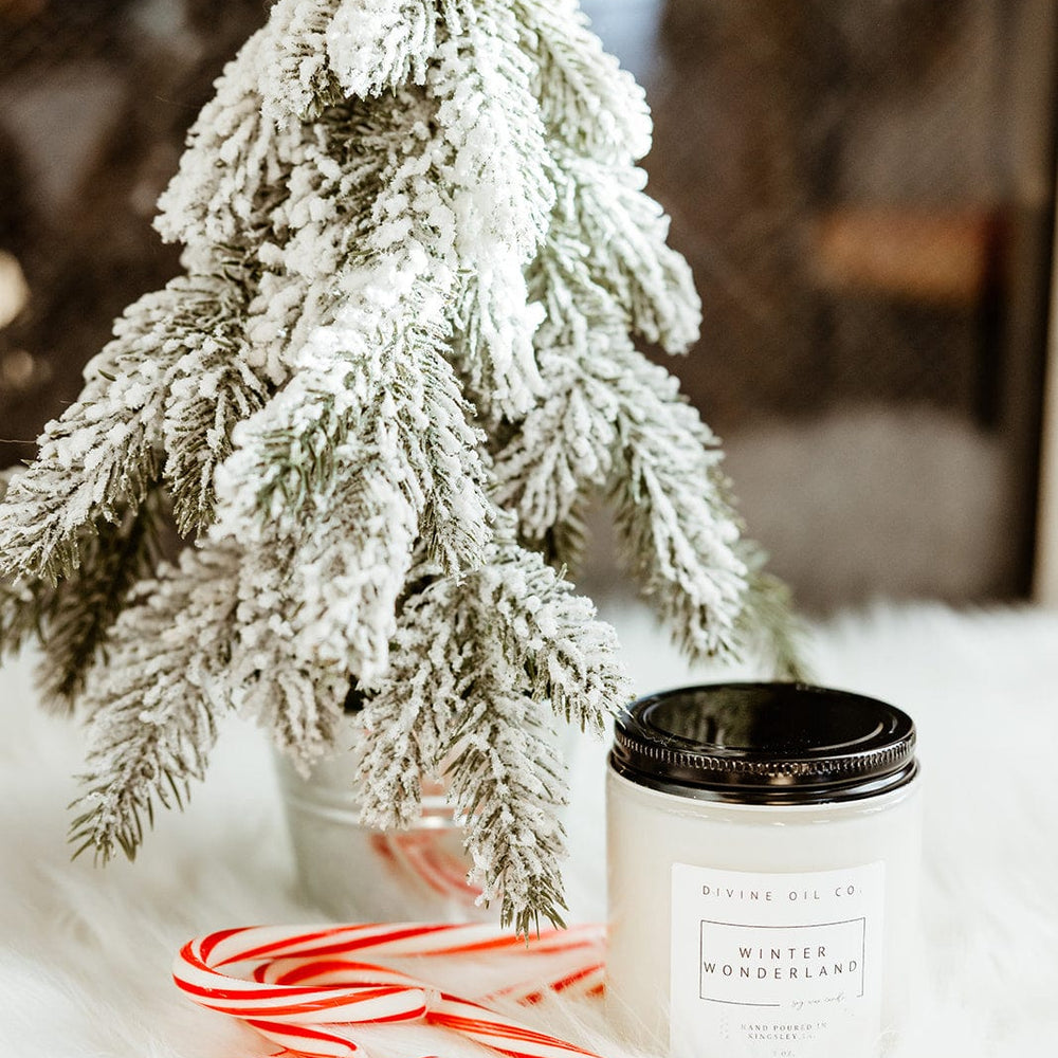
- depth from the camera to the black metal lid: 42.7 cm
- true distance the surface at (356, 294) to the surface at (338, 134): 5.4 cm
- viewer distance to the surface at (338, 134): 44.2 cm
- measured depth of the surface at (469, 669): 43.2 cm
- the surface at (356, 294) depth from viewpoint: 41.0 cm
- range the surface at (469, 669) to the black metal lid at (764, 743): 7.2 cm
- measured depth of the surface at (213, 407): 41.1 cm
